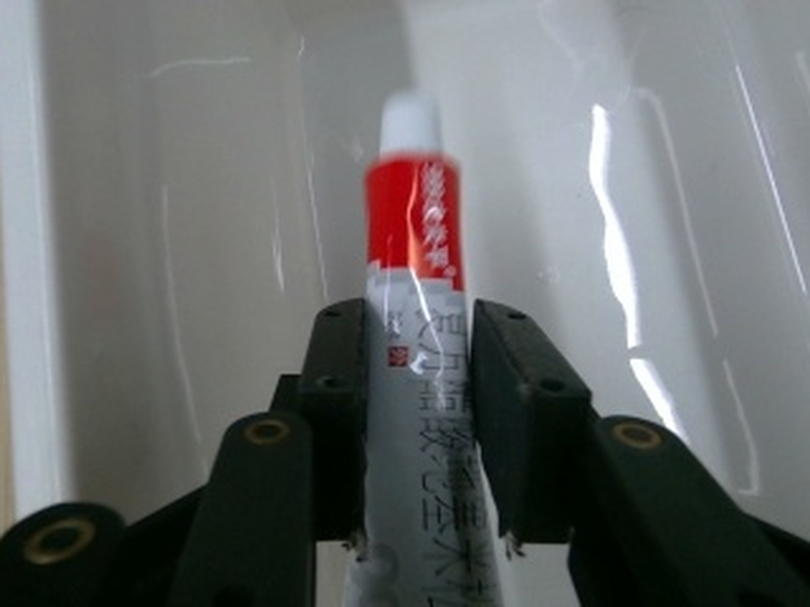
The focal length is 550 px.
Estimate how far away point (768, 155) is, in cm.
18.3
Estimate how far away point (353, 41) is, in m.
0.210
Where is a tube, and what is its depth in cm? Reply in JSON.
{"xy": [421, 565], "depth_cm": 7.6}
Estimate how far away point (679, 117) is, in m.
0.189
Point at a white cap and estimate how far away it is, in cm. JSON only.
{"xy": [411, 107], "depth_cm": 10.6}
